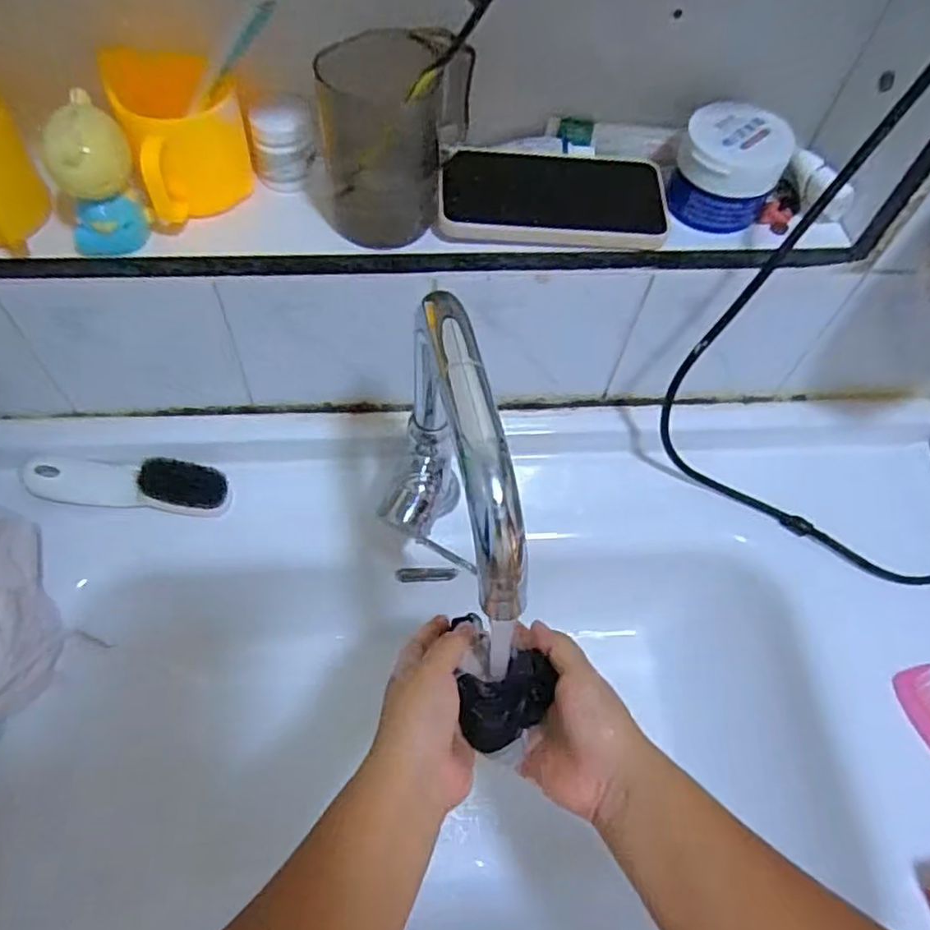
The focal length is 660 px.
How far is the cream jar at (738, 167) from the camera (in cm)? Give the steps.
Edges: (753, 104), (702, 232)
Actual span ≈ 9.1 cm
Apparent span = √((753 − 702)² + (232 − 104)²) = 138 px
Depth = focal length × actual span ÷ apparent span = 660 × 9.1 ÷ 138 = 43.5 cm
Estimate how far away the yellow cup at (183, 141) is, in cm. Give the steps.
Edges: (114, 46), (182, 228)
Actual span ≈ 12.4 cm
Apparent span = √((182 − 114)² + (228 − 46)²) = 194 px
Depth = focal length × actual span ÷ apparent span = 660 × 12.4 ÷ 194 = 42.2 cm
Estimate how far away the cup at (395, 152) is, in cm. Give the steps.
Edges: (393, 27), (393, 248)
Actual span ≈ 13.8 cm
Apparent span = 248 − 27 = 221 px
Depth = focal length × actual span ÷ apparent span = 660 × 13.8 ÷ 221 = 41.2 cm
